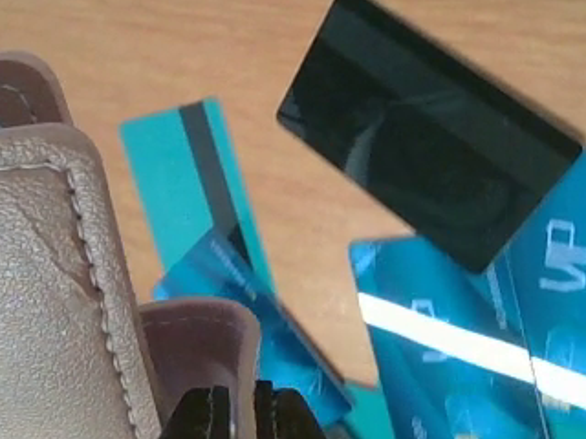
- Ranking the objects by how close they appear to the image's bottom edge, closest first, does the blue card located at (444, 322) rank above the black card located at (414, 125)?
Options: yes | no
- yes
- Does the black card located at (414, 125) appear somewhere other than left of the photo's centre?
Options: no | yes
- yes
- If the photo is cropped starting at the lower edge, would the blue card located at (444, 322) be removed before the black card located at (414, 125)?
Options: yes | no
- yes
